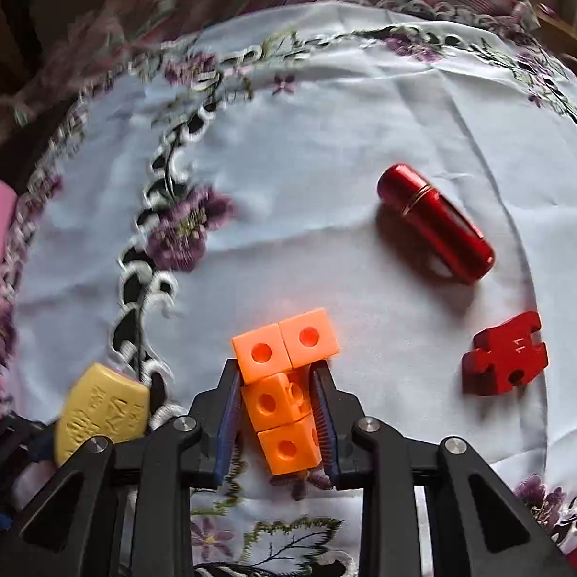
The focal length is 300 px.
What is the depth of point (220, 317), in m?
0.150
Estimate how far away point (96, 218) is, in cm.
19.1
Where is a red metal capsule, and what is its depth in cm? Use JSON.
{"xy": [453, 236], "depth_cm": 12.2}
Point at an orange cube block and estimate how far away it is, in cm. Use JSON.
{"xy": [307, 333], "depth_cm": 11.9}
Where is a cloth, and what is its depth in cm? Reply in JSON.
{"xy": [214, 206], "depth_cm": 17.4}
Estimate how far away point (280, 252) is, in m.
0.156
